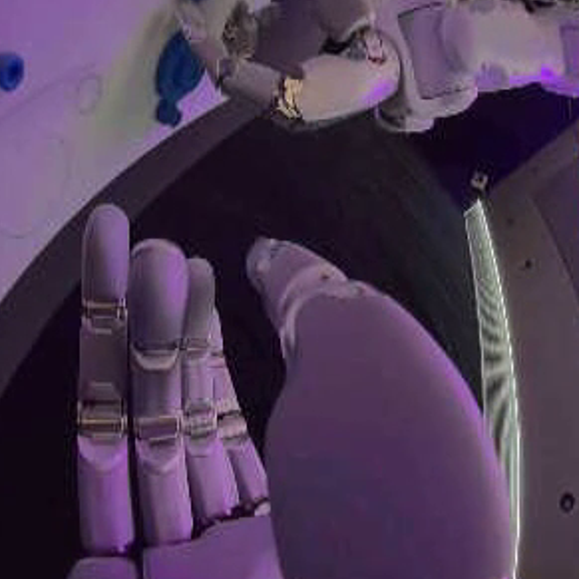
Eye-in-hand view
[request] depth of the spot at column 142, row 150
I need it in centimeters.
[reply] 24 centimeters
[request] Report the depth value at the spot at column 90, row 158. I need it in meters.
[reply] 0.17 meters
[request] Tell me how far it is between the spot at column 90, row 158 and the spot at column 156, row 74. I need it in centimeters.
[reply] 8 centimeters
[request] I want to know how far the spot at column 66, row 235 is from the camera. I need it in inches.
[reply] 8 inches
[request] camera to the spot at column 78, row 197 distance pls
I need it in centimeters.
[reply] 18 centimeters
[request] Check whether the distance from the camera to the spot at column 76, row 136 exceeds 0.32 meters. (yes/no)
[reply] no
